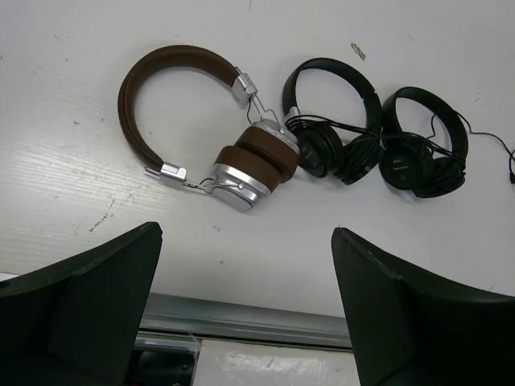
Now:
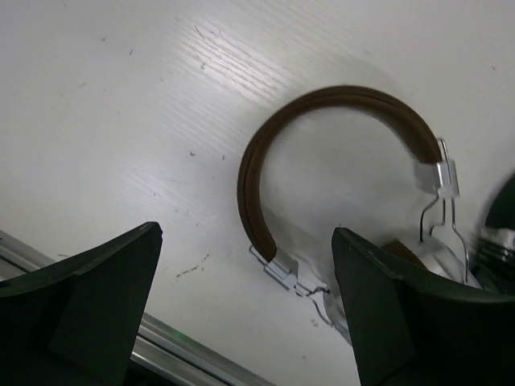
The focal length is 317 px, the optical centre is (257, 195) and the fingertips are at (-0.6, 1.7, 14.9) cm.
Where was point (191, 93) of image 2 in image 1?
[63, 79]
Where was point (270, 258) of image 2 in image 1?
[162, 163]
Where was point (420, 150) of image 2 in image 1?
[227, 76]
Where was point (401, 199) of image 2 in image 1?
[233, 116]
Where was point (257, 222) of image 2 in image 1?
[143, 143]
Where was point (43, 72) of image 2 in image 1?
out of view
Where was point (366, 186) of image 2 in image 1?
[209, 114]
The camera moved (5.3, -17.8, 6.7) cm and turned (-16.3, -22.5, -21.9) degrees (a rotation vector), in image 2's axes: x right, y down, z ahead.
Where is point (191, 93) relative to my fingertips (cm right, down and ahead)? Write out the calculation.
In image 1: (63, 79)
Lens distortion: small
With the camera's turn undone = (63, 79) rotated by (16.3, 22.5, 21.9) degrees = (260, -61)
Shift in y = -61 - 93 = -154 px
Pixels from centre = -61 - 195 = -256 px
Depth = (focal length * move down - pixels from centre * move ahead) / shift = (317 * (-17.8) - (-256) * 6.7) / (-154) = (-5642.6 - (-1715.2)) / (-154) = -3927.4 / (-154) = 25.5 cm
Right of the camera = (x - centre x) * depth / focal length = (191 - 257) * 25.5 / 317 = -5.3 cm
Down from the camera = (y - centre y) * depth / focal length = (93 - 195) * 25.5 / 317 = -8.2 cm
From the fingertips = (right, down, depth) - fingertips = (-5.3, -8.2, 25.5) - (-0.6, 1.7, 14.9) = (-4.7, -9.9, 10.6) cm
Between the fingers? no
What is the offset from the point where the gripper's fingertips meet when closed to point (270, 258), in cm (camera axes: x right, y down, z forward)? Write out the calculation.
In image 1: (162, 163)
Lens distortion: small
With the camera's turn undone = (162, 163) rotated by (16.3, 22.5, 21.9) degrees = (322, 58)
Shift in y = 58 - 258 = -200 px
Pixels from centre = 58 - 195 = -137 px
Depth = (focal length * move down - pixels from centre * move ahead) / shift = (317 * (-17.8) - (-137) * 6.7) / (-200) = (-5642.6 - (-917.9)) / (-200) = -4724.7 / (-200) = 23.6 cm
Right of the camera = (x - centre x) * depth / focal length = (270 - 257) * 23.6 / 317 = 1.0 cm
Down from the camera = (y - centre y) * depth / focal length = (258 - 195) * 23.6 / 317 = 4.7 cm
From the fingertips = (right, down, depth) - fingertips = (1.0, 4.7, 23.6) - (-0.6, 1.7, 14.9) = (1.6, 3.0, 8.7) cm
Between the fingers? no
